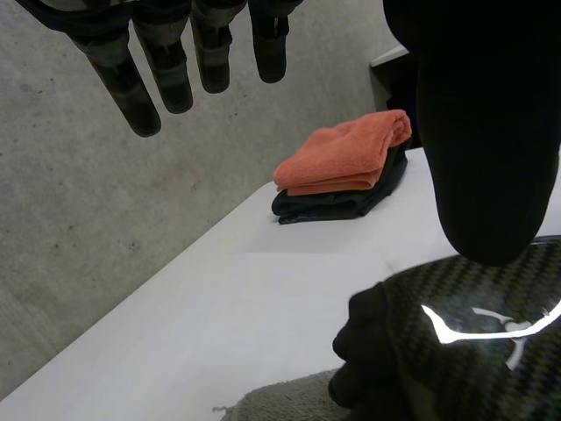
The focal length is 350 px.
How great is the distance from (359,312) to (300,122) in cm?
107.4

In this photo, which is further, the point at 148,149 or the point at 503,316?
the point at 148,149

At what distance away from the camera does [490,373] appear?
0.368ft

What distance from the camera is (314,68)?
49.64 inches

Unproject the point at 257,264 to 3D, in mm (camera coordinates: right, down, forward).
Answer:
(-38, 81, 551)

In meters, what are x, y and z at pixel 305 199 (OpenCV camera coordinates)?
(0.042, -0.025, 0.606)

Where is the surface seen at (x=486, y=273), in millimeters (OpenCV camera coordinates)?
(82, 24, 137)

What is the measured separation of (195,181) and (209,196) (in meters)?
0.056

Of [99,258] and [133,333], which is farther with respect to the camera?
[99,258]

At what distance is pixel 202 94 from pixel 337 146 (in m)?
0.441

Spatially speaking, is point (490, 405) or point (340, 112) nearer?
point (490, 405)

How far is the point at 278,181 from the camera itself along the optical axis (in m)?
0.628

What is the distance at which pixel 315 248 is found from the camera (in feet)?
1.710

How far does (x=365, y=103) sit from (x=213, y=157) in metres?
0.972

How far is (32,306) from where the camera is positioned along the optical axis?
1.813ft

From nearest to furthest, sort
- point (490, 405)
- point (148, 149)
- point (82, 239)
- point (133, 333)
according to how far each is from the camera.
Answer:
point (490, 405) → point (133, 333) → point (82, 239) → point (148, 149)

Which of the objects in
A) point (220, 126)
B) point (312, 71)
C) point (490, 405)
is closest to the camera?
point (490, 405)

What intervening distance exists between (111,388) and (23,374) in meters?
0.235

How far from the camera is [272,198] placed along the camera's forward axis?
0.842 m

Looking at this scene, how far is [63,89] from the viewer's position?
614 mm

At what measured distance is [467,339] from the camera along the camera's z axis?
0.399 feet

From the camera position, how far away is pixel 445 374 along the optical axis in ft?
0.386

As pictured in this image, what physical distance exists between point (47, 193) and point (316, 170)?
1.507ft
